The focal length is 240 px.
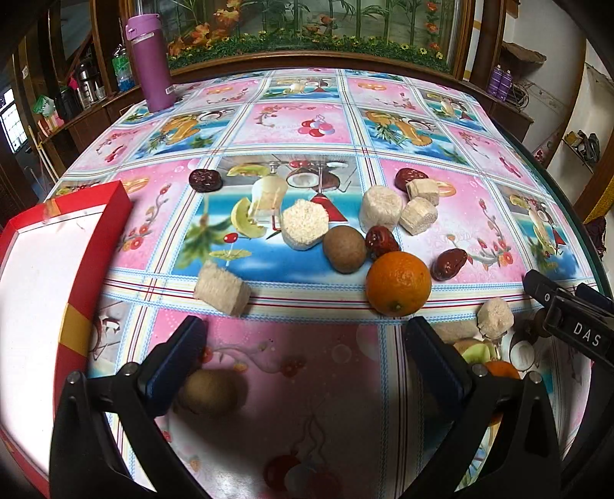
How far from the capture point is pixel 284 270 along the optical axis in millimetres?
132

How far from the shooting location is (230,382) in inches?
3.47

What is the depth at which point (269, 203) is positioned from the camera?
16.3 cm

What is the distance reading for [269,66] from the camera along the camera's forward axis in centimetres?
85.7

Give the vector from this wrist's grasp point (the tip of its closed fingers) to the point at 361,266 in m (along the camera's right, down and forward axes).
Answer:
(0.033, -0.027, 0.002)

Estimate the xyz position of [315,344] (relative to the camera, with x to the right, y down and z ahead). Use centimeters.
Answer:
(0.5, 4.4, 10.8)

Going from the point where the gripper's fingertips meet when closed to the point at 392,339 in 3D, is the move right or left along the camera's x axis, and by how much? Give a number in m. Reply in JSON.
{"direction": "right", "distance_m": 0.045}

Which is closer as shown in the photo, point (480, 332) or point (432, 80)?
point (480, 332)

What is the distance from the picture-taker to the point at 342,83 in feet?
1.132

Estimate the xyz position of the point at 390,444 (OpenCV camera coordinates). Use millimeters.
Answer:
(40, 88, 76)

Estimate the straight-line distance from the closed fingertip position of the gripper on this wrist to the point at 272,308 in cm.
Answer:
2.1

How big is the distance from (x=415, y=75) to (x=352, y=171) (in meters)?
1.197

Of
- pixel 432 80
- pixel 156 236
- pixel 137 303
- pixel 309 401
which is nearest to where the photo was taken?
pixel 309 401

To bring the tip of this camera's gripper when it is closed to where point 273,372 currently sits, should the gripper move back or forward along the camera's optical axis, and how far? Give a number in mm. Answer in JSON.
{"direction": "back", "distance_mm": 32}

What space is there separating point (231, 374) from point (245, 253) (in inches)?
2.77

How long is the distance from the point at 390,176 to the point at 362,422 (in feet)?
0.583

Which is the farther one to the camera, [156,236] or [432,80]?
[432,80]

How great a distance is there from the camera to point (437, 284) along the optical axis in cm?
12.6

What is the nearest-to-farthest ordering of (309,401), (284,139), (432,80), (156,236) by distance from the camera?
(309,401) → (156,236) → (284,139) → (432,80)

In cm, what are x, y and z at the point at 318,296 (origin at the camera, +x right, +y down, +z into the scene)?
(0.8, 2.3, 12.2)

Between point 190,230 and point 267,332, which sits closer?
point 267,332

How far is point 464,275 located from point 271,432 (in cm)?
14.4

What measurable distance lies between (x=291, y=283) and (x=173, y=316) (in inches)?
2.73

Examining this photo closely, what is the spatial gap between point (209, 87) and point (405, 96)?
1.275 feet

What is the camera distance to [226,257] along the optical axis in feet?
0.448

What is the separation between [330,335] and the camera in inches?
4.34

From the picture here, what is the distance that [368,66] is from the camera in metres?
0.855
